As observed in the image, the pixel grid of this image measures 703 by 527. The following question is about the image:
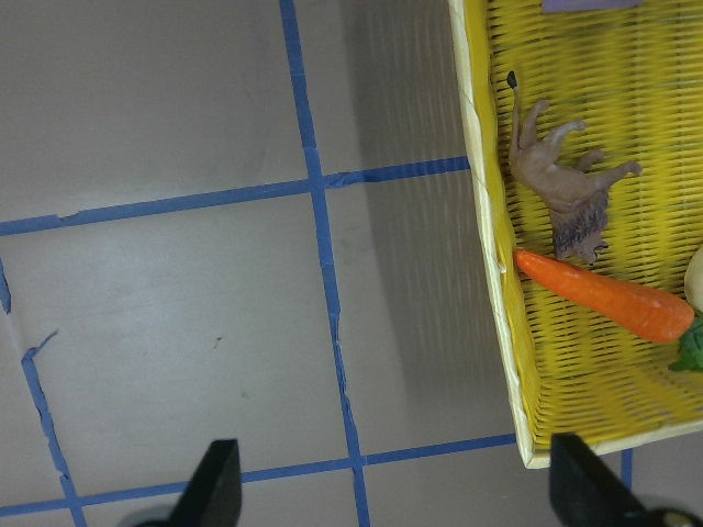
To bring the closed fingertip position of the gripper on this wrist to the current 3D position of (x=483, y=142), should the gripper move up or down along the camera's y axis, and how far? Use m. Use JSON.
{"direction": "up", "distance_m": 0.133}

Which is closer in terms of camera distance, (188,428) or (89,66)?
(89,66)

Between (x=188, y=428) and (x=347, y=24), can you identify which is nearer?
(x=347, y=24)

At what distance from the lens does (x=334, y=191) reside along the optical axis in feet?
1.22

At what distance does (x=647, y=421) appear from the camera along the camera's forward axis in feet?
1.19

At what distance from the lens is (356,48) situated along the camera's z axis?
1.144 feet

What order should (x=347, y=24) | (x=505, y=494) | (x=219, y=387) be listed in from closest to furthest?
(x=347, y=24) → (x=219, y=387) → (x=505, y=494)

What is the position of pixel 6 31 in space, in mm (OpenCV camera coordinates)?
(-232, -156, 337)

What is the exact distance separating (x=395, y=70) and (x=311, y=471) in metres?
0.33

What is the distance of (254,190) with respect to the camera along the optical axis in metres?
0.37

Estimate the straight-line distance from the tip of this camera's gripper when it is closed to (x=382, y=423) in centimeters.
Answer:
27.3

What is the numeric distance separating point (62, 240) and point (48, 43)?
0.446 ft

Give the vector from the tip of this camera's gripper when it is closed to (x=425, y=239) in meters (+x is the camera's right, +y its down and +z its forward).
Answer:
(0.043, -0.077, 0.225)

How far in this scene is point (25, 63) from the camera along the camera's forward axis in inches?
13.49

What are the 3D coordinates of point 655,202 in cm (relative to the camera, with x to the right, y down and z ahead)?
(22.7, -4.7, 38.1)

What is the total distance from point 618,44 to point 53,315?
1.498 ft

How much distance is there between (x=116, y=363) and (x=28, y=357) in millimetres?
69

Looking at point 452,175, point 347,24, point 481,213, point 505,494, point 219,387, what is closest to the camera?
point 481,213

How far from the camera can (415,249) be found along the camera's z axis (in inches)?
15.22

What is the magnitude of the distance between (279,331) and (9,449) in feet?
0.81

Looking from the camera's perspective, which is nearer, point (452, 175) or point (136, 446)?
point (452, 175)

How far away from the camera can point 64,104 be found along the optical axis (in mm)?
350

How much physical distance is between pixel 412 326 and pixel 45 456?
32.1 cm

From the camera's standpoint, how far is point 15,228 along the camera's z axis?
1.217ft

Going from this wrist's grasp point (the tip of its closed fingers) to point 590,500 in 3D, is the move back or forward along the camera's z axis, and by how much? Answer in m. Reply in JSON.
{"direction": "back", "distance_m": 0.039}

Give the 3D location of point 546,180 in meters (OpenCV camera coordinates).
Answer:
(0.130, -0.057, 0.343)

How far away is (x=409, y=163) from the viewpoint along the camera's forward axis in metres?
0.37
